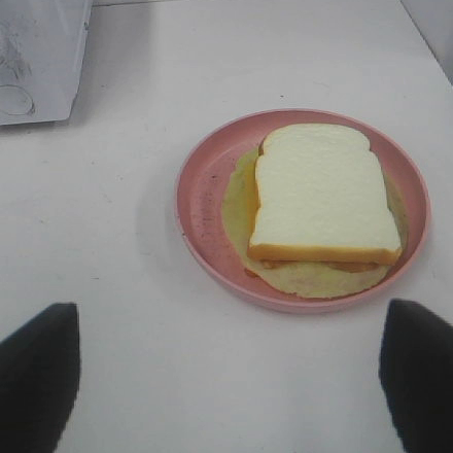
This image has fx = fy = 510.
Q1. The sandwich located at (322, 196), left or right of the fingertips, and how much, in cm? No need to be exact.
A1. Right by 8 centimetres

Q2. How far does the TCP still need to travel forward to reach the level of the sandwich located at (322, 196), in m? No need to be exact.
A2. 0.27 metres

